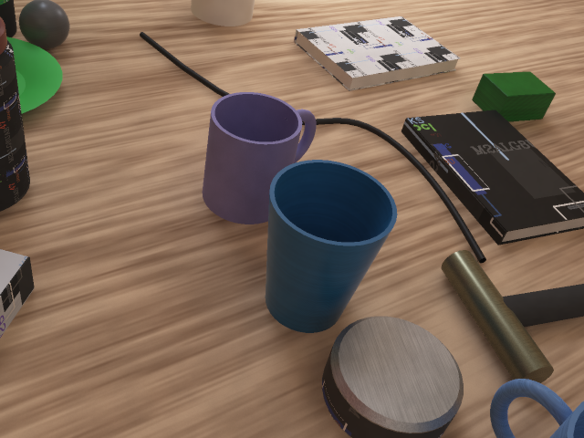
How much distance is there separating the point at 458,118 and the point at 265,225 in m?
0.274

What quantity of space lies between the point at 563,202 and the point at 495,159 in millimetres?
76

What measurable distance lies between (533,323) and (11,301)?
36.8cm

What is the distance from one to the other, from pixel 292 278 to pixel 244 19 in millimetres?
476

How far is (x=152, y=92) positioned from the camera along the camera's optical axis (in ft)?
2.070

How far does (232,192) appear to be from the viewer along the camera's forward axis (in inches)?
19.33

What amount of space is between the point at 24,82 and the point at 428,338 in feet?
1.468

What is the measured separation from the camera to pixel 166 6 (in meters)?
0.779

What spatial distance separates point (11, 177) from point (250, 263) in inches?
7.42

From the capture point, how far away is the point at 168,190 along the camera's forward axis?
52.5 centimetres

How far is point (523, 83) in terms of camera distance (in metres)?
0.713

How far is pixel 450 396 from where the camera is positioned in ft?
1.247

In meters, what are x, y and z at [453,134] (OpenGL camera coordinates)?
(0.165, 0.086, -0.640)

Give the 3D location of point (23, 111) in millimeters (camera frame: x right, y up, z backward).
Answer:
(-237, 95, -545)

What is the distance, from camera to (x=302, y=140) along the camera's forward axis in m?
0.549

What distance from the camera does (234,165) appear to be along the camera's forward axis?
0.474 m

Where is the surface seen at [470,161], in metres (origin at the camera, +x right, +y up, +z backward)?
(0.172, 0.055, -0.608)

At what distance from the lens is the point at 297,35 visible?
760 mm
